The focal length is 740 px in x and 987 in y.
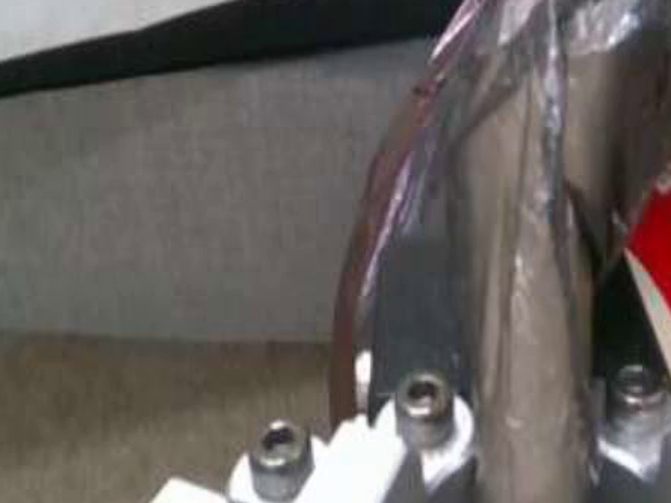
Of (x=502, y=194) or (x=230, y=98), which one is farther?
(x=230, y=98)

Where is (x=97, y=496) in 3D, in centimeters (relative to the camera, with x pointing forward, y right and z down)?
(44.5, -13.4, 10.5)

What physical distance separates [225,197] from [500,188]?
326 mm

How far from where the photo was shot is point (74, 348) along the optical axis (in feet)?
1.613

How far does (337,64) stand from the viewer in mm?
362

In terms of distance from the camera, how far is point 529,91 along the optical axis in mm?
99

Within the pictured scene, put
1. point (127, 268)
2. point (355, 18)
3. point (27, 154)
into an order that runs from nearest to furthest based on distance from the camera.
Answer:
point (355, 18), point (27, 154), point (127, 268)

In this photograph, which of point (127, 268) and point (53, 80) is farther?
point (127, 268)

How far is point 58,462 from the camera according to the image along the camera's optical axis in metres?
0.456

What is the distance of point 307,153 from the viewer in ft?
1.298

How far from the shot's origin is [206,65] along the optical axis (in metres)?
0.361

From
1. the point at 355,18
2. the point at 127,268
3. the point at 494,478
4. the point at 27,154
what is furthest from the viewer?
the point at 127,268

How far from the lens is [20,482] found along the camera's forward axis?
451 millimetres

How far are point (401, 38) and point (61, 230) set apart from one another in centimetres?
21.2

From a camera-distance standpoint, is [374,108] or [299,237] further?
[299,237]

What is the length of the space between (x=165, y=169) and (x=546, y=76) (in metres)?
0.328

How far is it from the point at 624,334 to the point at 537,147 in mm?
31

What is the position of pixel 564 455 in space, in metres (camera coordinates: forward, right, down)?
(0.091, 0.029, 0.019)

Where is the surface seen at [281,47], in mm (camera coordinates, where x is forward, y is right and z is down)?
(356, -25, -74)

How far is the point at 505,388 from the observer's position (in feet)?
0.310

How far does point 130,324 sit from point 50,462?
0.075m

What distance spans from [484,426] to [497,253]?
0.017 metres

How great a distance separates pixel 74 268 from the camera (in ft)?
1.491
